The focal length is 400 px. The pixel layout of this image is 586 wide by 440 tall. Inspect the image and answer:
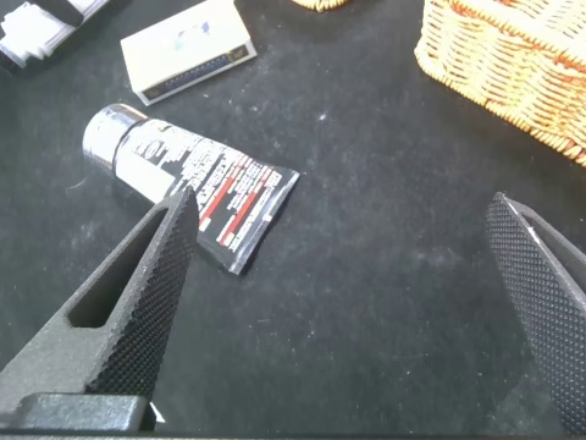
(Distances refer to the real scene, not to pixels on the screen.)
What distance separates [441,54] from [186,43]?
191 millimetres

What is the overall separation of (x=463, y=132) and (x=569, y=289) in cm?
18.8

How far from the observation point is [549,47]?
0.18 metres

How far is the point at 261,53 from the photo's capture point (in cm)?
31.5

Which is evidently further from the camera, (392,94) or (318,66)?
(318,66)

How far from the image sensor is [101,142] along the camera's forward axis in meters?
0.26

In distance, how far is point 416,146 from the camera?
25.3 cm

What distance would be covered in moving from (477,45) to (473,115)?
0.147 feet

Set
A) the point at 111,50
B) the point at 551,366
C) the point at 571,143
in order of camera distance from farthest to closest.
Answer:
the point at 111,50
the point at 571,143
the point at 551,366

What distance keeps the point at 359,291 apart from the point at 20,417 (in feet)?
0.59

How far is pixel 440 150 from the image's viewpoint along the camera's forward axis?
24.8 centimetres

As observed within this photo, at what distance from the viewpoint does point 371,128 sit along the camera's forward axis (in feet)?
0.87

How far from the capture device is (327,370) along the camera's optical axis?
21.2 centimetres

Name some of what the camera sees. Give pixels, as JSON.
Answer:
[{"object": "black tube", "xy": [188, 177]}]

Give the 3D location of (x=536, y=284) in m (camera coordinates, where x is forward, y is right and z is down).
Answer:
(0.095, 0.060, 0.016)

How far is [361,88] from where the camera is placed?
28.1 centimetres

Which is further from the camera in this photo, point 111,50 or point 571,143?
point 111,50

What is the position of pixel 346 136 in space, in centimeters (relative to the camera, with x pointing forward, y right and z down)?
(26.8, 3.6, -5.7)
